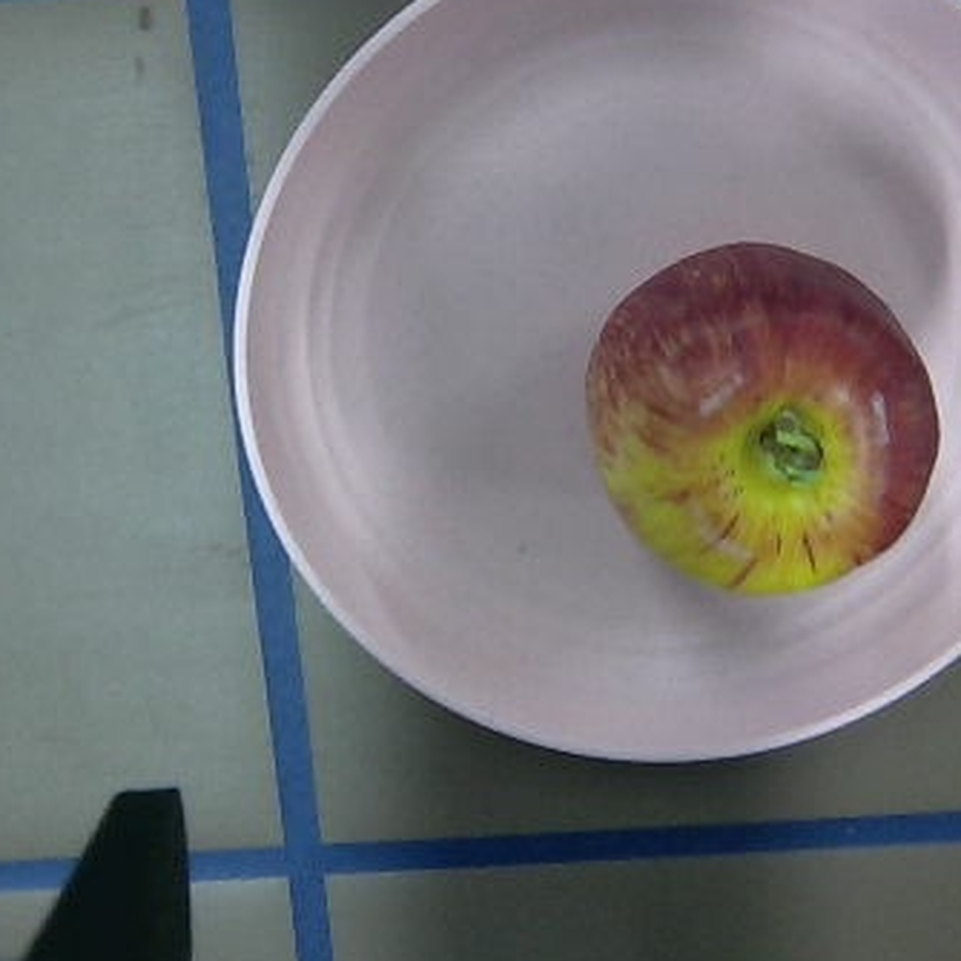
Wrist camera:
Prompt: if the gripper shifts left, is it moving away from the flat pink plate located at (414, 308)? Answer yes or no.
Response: no

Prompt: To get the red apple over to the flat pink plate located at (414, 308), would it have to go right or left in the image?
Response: left

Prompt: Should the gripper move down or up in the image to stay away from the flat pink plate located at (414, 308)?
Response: down

